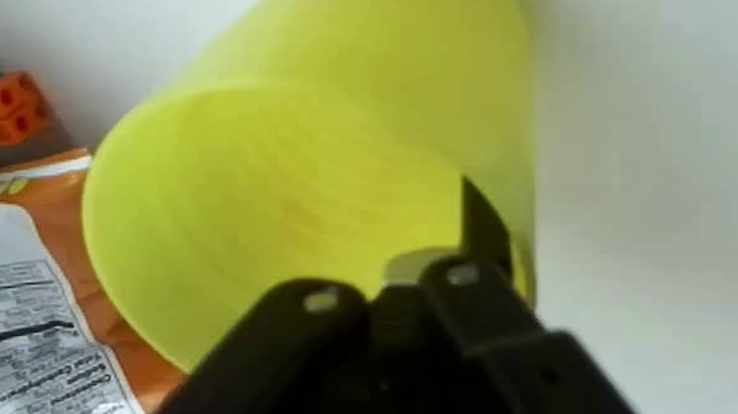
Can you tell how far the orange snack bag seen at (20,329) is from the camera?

About 264 mm.

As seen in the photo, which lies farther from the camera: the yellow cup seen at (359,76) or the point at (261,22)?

The point at (261,22).

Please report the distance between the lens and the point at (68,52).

About 250 mm.

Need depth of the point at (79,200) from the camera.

About 241 mm.

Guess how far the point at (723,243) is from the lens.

About 231 mm.

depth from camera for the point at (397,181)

About 218 mm.

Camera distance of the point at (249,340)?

About 114 mm.

